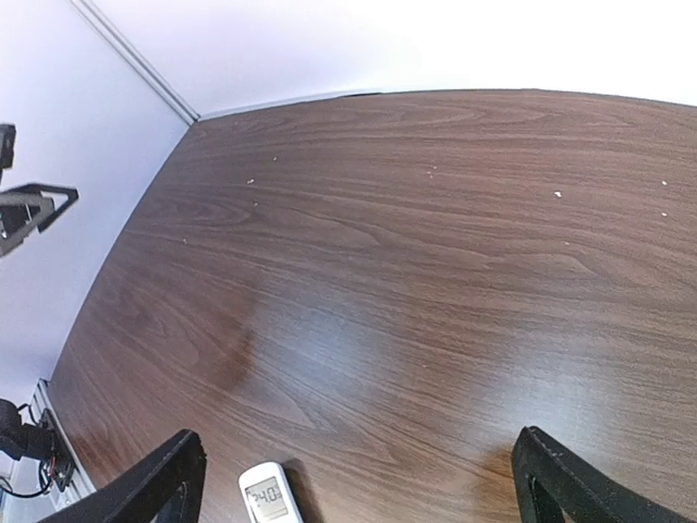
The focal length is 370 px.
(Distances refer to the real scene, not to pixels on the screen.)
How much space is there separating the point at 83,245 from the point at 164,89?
411mm

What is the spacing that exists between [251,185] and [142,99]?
48.4 cm

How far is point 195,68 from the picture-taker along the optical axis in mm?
657

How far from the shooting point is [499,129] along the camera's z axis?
0.38 metres

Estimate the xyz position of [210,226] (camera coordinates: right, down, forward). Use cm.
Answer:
(-21.2, -4.9, 52.0)

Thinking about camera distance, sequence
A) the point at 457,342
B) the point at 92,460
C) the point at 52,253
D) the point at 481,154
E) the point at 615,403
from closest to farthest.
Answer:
1. the point at 615,403
2. the point at 457,342
3. the point at 481,154
4. the point at 92,460
5. the point at 52,253

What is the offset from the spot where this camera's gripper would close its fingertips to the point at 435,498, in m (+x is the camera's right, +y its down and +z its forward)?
(0.059, 0.124, 0.140)

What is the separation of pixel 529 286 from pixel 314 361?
0.20 metres

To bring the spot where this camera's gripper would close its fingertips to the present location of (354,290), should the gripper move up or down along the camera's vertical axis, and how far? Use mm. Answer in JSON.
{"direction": "up", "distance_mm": 24}

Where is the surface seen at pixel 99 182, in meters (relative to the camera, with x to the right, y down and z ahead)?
(-0.557, -0.168, 0.666)

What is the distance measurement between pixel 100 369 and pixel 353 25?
65.8 cm

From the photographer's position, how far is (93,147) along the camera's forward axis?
25.28 inches

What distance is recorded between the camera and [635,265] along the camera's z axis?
246mm

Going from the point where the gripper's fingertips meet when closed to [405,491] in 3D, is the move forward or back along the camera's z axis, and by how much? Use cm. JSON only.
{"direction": "forward", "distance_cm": 15.1}

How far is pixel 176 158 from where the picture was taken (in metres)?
0.72

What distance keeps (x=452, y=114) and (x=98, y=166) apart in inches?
28.40

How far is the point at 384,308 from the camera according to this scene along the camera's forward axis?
332mm

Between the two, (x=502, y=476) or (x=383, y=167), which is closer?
(x=502, y=476)

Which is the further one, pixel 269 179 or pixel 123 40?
pixel 123 40

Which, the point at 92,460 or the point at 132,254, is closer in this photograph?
the point at 92,460

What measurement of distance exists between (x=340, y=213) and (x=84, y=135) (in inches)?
25.09

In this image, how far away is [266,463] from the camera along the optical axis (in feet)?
0.99

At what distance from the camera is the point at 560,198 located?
12.01 inches

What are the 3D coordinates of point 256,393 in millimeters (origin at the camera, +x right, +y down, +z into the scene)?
(-97, 134, 344)

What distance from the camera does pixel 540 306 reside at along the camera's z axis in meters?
0.27

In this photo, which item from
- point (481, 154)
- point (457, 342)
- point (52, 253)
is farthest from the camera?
point (52, 253)

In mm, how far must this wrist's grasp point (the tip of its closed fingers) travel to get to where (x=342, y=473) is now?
217
